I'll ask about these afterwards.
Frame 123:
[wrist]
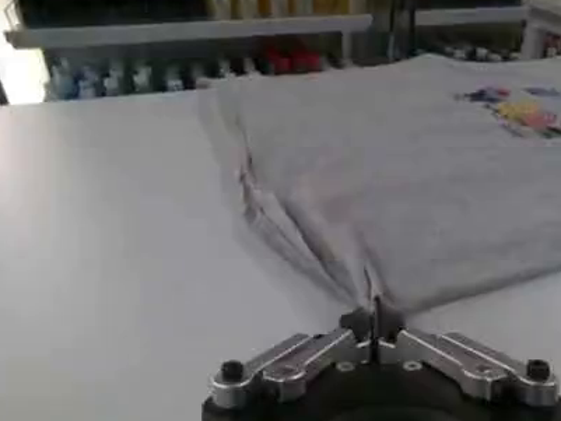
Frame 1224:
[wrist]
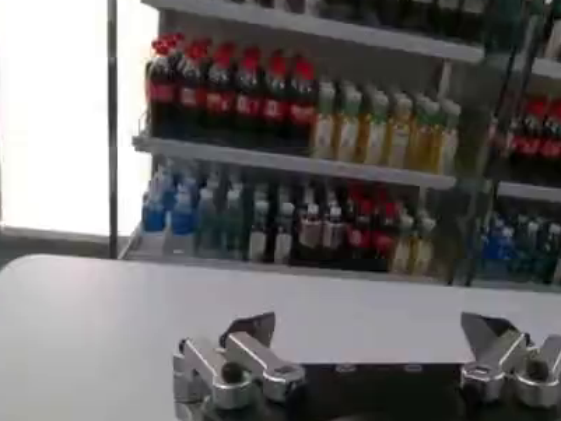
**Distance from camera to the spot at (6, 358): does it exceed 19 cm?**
Yes

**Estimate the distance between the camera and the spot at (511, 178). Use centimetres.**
130.4 cm

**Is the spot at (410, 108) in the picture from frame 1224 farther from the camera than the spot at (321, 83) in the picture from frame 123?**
Yes

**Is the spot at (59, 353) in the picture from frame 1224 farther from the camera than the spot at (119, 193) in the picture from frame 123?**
Yes

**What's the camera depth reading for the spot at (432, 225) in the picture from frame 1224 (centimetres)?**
134.1 cm

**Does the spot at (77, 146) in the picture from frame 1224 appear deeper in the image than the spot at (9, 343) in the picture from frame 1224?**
Yes

